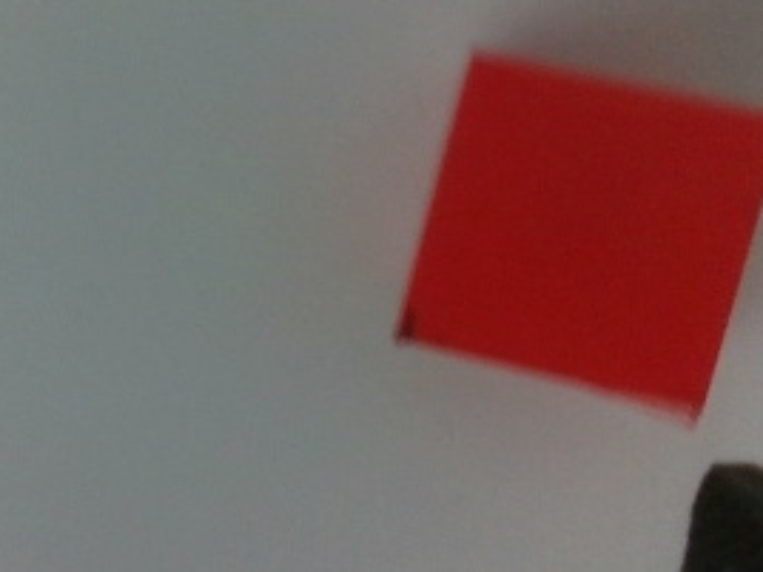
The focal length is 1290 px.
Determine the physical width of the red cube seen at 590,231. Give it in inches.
About 1.9 in.
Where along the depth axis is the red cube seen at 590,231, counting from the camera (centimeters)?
About 19.9 cm.
